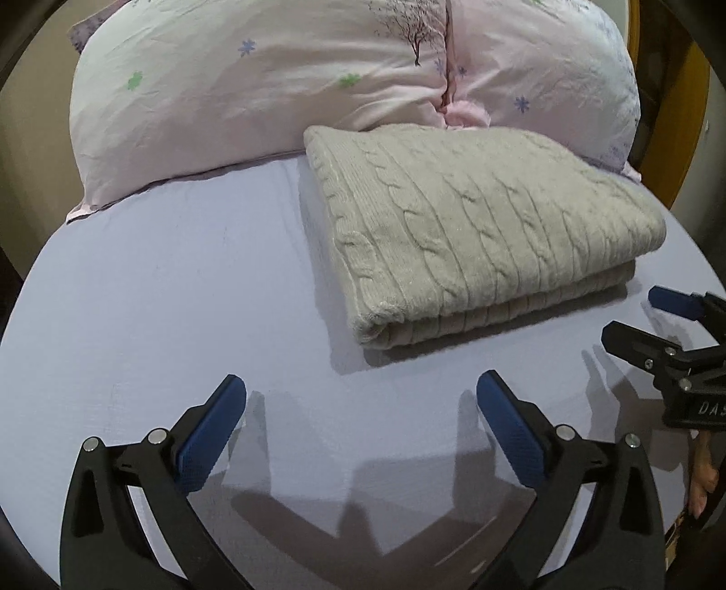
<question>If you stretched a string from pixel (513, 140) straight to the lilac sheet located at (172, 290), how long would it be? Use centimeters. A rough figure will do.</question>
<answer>29 cm</answer>
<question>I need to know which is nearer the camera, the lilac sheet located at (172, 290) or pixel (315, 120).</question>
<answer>the lilac sheet located at (172, 290)</answer>
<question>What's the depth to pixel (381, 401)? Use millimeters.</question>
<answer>119 mm</answer>
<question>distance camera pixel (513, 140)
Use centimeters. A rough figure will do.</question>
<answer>19 cm</answer>
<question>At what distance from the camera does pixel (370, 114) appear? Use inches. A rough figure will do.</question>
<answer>10 in</answer>
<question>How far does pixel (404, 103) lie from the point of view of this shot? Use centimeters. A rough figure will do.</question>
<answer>25 cm</answer>
